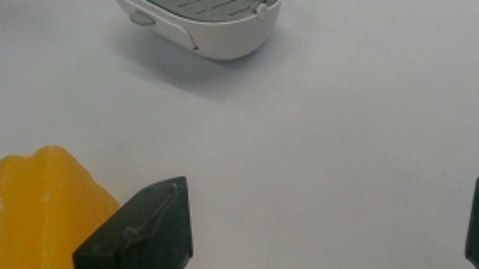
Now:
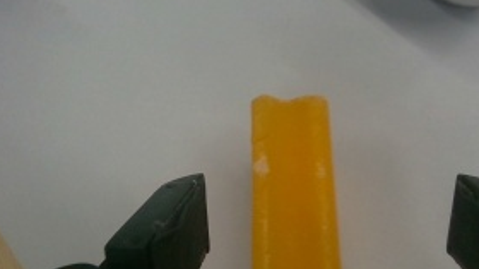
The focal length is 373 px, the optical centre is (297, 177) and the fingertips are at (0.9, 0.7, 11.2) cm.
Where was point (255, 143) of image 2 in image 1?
out of view
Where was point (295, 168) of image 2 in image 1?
[29, 202]
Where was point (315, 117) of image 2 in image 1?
[48, 160]
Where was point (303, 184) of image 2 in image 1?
[36, 212]
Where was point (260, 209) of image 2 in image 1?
out of view
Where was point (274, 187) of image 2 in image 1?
[8, 220]
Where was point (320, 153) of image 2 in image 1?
[48, 185]
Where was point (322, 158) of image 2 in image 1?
[49, 188]
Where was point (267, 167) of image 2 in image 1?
[1, 204]
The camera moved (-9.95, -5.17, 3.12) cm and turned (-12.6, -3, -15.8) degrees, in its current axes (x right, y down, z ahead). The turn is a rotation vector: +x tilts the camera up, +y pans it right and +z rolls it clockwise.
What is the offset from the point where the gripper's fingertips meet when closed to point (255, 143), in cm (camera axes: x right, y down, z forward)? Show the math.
In image 1: out of view, so can't triangulate
Depth ≈ 13.1 cm
Right of the camera = (x - centre x) × depth / focal length = (255 - 297) × 13.1 / 373 = -1.5 cm
Down from the camera = (y - centre y) × depth / focal length = (143 - 177) × 13.1 / 373 = -1.2 cm
From the fingertips = (right, down, depth) - fingertips = (-1.5, -1.2, 13.1) - (0.9, 0.7, 11.2) = (-2.4, -1.9, 1.9) cm
Is that point where the fingertips would close? no
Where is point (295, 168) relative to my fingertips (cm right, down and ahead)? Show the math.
In image 1: (29, 202)
Lens distortion: small
Corrected for the turn = (29, 202) rotated by (12.6, 3, 15.8) degrees = (64, 50)
Shift in x = 64 - 295 = -231 px
Pixels from centre = 64 - 297 = -233 px
Depth = (focal length × move right - pixels from centre × move ahead) / shift = (373 × (-9.95) - (-233) × 3.12) / (-231) = (-3711.35 - (-726.96)) / (-231) = -2984.39 / (-231) = 12.9 cm
Right of the camera = (x - centre x) × depth / focal length = (295 - 297) × 12.9 / 373 = -0.1 cm
Down from the camera = (y - centre y) × depth / focal length = (168 - 177) × 12.9 / 373 = -0.3 cm
From the fingertips = (right, down, depth) - fingertips = (-0.1, -0.3, 12.9) - (0.9, 0.7, 11.2) = (-1.0, -1.0, 1.7) cm
Is that point where the fingertips would close? no
